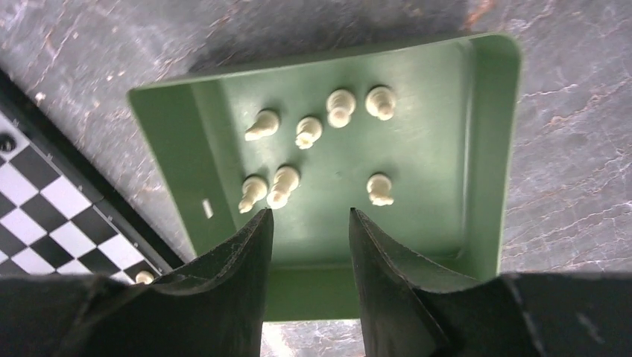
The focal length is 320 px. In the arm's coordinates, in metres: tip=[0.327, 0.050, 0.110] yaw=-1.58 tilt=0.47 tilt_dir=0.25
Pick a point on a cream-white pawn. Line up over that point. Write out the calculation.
Cream-white pawn: at (286, 176)
Going straight down, the gripper lands at: (327, 147)
Error right in the picture ~ -0.030 m
Error up in the picture ~ -0.021 m
Picture right, in the arm's axes = (cos(yaw), sin(yaw)) = (cos(-1.58), sin(-1.58)) = (-0.009, -1.000)
Picture up, in the arm's axes = (-sin(yaw), cos(yaw)) = (1.000, -0.009)
Move = error right * picture right + error up * picture up = -0.030 * (-0.009, -1.000) + (-0.021) * (1.000, -0.009) = (-0.021, 0.030) m
Target = tip + move = (0.327, 0.050) + (-0.021, 0.030) = (0.306, 0.080) m
Distance to move = sqrt((-0.021)**2 + 0.030**2) = 0.037 m
Already lined up (within 0.02 m)? 0.037 >= 0.02, so no
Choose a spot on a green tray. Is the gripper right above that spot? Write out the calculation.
Green tray: at (440, 146)
Going straight down, the gripper lands at: (327, 147)
Error right in the picture ~ 0.080 m
Error up in the picture ~ 0.004 m
Picture right, in the arm's axes = (cos(yaw), sin(yaw)) = (cos(-1.58), sin(-1.58)) = (-0.009, -1.000)
Picture up, in the arm's axes = (-sin(yaw), cos(yaw)) = (1.000, -0.009)
Move = error right * picture right + error up * picture up = 0.080 * (-0.009, -1.000) + 0.004 * (1.000, -0.009) = (0.003, -0.080) m
Target = tip + move = (0.327, 0.050) + (0.003, -0.080) = (0.330, -0.030) m
Distance to move = sqrt(0.003**2 + (-0.080)**2) = 0.080 m
Lined up (within 0.02 m)? 0.080 >= 0.02, so no
